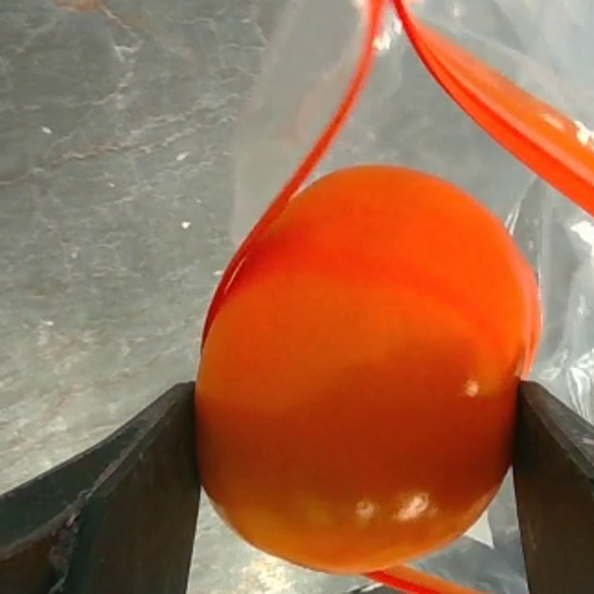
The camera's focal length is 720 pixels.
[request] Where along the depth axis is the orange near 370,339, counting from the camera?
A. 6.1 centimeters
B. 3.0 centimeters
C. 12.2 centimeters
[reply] C
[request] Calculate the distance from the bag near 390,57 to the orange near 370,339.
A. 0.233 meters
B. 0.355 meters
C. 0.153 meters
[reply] A
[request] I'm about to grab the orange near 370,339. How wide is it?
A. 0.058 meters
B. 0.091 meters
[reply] A
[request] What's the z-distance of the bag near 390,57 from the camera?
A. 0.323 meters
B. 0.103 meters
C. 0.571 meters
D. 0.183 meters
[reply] A
